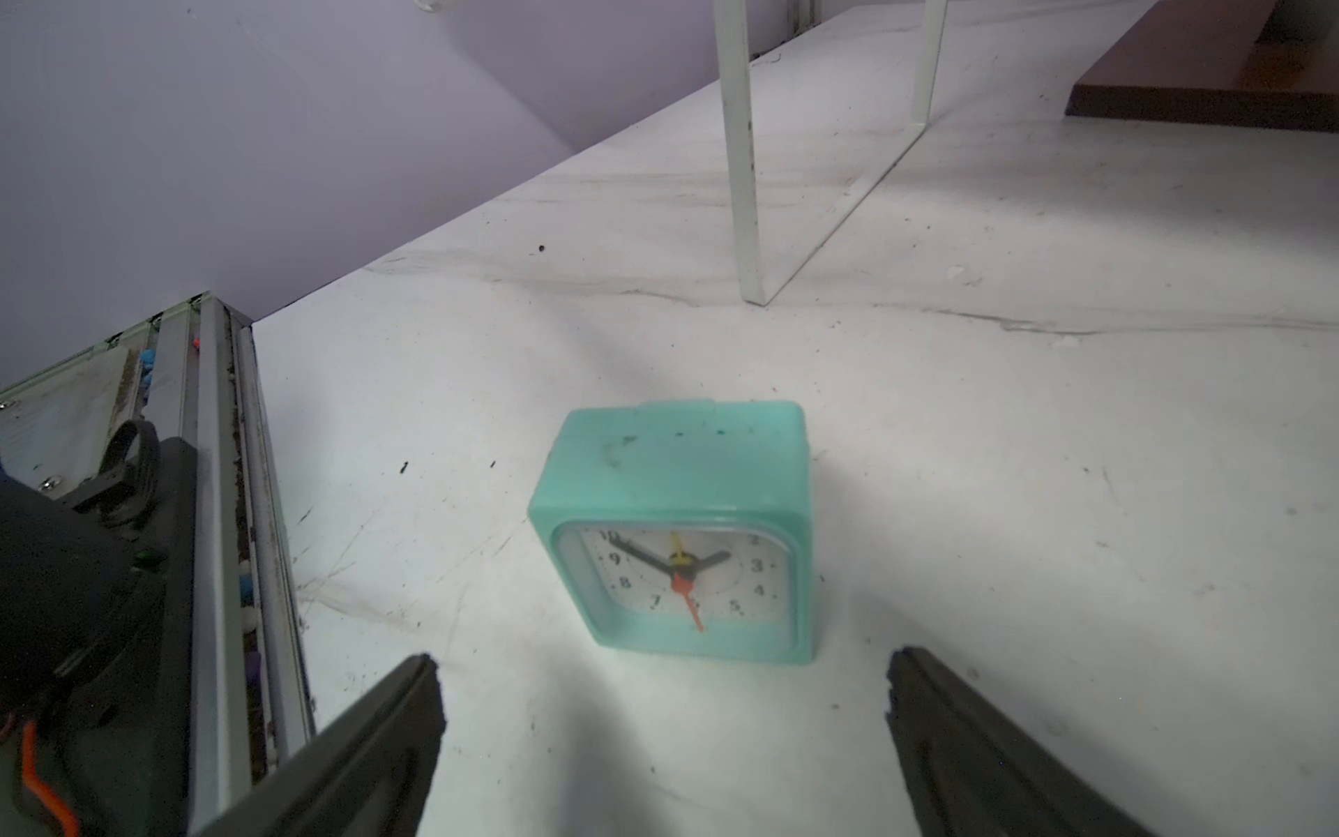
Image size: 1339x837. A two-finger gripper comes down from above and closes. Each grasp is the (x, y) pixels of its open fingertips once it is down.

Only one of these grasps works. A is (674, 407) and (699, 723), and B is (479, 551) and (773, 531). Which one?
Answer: A

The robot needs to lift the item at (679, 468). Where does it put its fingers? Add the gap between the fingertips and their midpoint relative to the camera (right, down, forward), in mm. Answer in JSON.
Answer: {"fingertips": [[532, 605], [819, 452]], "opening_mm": 85, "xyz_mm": [5, 29, 124]}

